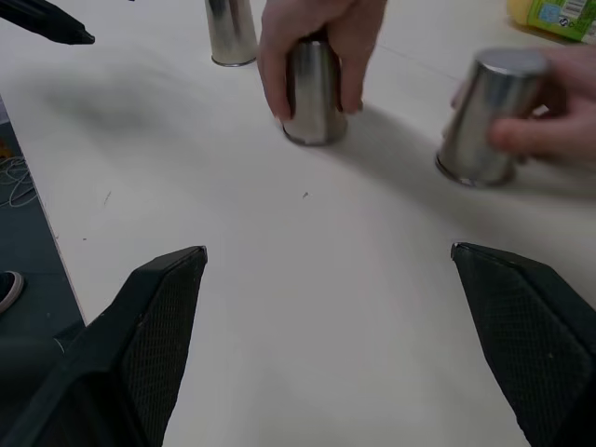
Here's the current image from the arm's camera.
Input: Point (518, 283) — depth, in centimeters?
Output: Estimated at 7.4 cm.
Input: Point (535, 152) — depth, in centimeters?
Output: Estimated at 21.9 cm.
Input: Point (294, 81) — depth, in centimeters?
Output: Estimated at 27.3 cm.
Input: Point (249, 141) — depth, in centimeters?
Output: Estimated at 31.5 cm.
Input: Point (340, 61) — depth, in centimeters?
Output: Estimated at 26.3 cm.
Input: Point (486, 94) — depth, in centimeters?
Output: Estimated at 22.6 cm.
